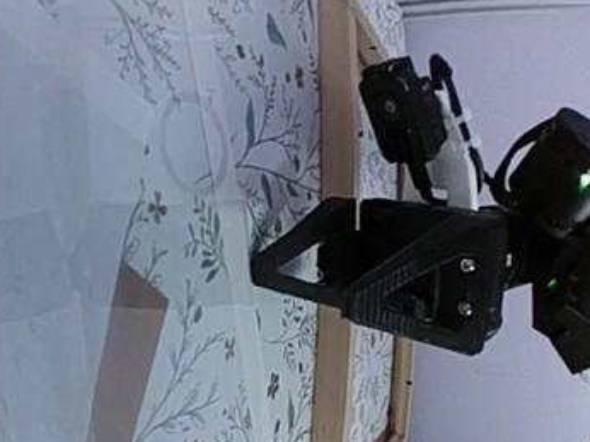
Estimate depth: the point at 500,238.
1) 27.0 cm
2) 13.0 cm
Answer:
1
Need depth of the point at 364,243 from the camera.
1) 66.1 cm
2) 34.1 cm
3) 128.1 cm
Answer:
2
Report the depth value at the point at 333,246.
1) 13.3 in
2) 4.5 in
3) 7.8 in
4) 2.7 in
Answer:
1
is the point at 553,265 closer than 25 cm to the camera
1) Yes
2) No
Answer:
2
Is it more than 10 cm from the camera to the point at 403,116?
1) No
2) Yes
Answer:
2
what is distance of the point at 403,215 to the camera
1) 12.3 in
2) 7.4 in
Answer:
1
